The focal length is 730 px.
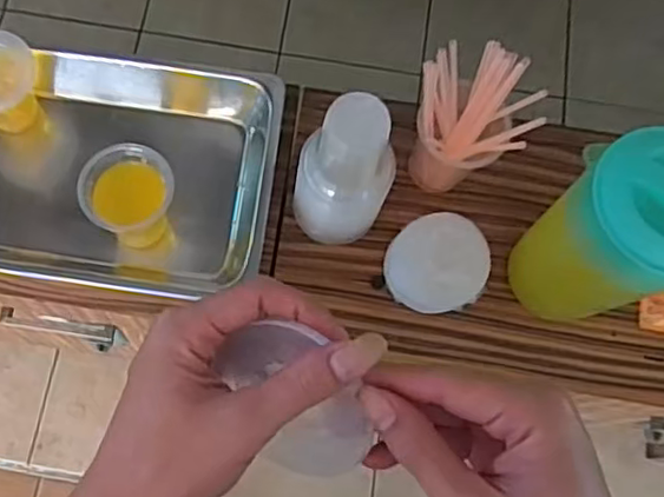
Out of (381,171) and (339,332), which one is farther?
(381,171)

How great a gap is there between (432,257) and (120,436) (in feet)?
1.513

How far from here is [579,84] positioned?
155.8cm

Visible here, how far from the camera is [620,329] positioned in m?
0.797

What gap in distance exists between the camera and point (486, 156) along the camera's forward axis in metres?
0.740

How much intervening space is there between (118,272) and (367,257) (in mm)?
274

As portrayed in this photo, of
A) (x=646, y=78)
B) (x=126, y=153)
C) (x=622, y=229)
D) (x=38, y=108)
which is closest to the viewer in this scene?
(x=622, y=229)

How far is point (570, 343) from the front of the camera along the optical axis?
78.9 cm

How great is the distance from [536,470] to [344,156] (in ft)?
1.249

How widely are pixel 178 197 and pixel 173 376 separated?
22.77 inches

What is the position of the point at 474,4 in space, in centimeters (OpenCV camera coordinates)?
(31.0, -54.1, 165.4)

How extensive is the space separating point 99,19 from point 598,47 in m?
1.041

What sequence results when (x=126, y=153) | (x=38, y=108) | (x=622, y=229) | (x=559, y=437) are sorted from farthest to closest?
(x=38, y=108)
(x=126, y=153)
(x=622, y=229)
(x=559, y=437)

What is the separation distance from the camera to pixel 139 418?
31.8cm

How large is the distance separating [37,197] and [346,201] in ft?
1.298

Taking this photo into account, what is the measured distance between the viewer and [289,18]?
1566 millimetres

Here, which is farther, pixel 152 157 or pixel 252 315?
pixel 152 157

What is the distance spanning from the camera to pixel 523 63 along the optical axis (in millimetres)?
689

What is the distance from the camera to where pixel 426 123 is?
721mm

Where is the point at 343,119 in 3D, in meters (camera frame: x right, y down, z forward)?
(0.008, -0.108, 0.618)

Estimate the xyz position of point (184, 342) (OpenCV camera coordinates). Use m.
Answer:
(-0.065, 0.041, 0.319)

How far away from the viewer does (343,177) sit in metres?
0.677

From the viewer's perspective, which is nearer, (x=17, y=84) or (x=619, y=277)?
(x=619, y=277)
